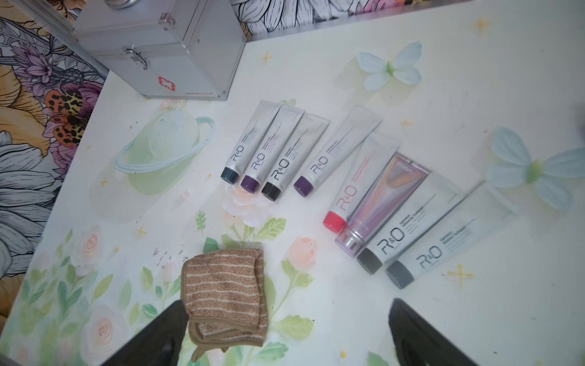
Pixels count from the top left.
How far would the fingers have to move in a straight line to touch the folded cloth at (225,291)? Report lengths in centimetres. 23.7
What is the projected distance from the fingertips to the toothpaste tubes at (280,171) along the approach direction? Report lengths in centimetres. 25.4
Does the toothpaste tubes lie left or right of the jaws? left
